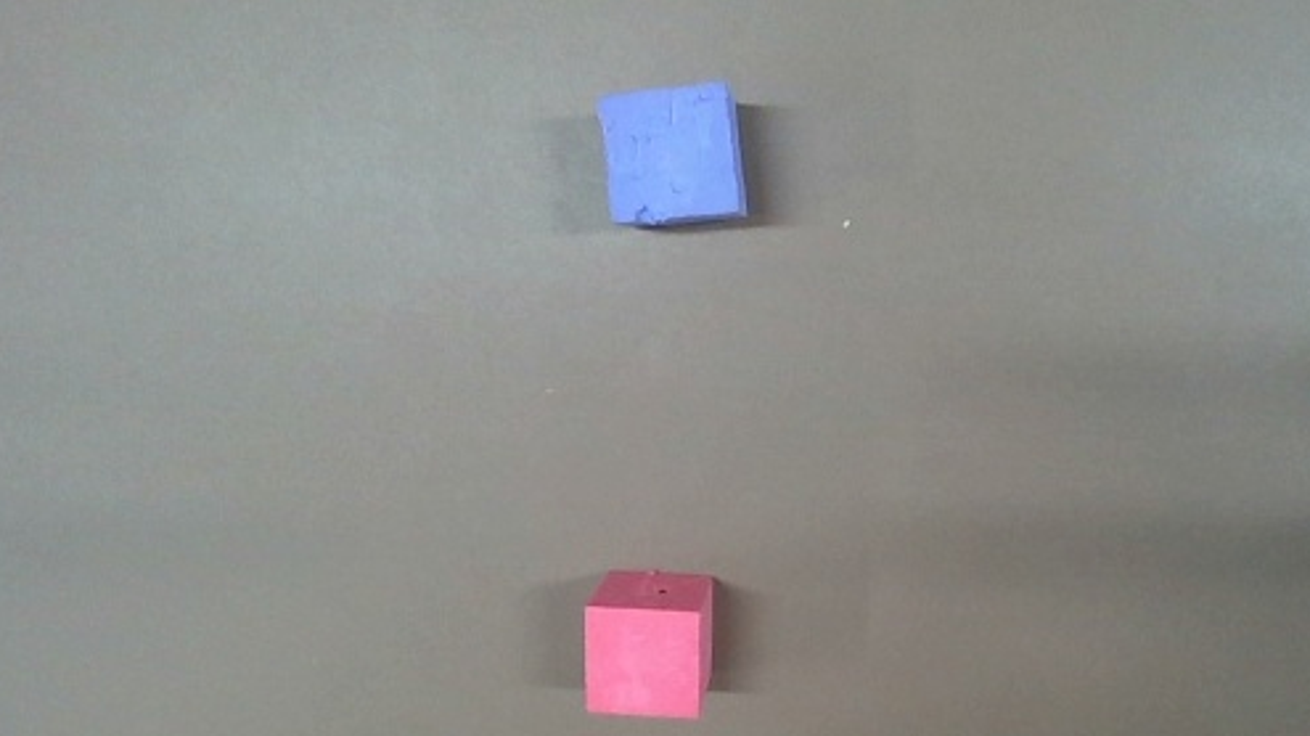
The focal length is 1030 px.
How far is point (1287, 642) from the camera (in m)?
0.58
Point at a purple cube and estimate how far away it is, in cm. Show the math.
Position in the image: (676, 154)
Endpoints: (665, 87), (680, 224)
Span in the image = sqrt((680 - 665)^2 + (224 - 87)^2) = 138 px
Real span: about 6.2 cm
Depth = focal length * real span / span in the image = 1030 * 6.2 / 138 = 46.3 cm
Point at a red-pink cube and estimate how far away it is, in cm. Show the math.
Position in the image: (647, 618)
Endpoints: (645, 716), (650, 573)
Span in the image = sqrt((650 - 645)^2 + (716 - 573)^2) = 143 px
Real span: about 7.6 cm
Depth = focal length * real span / span in the image = 1030 * 7.6 / 143 = 54.7 cm
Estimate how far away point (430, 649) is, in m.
0.59
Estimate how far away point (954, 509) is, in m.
0.57
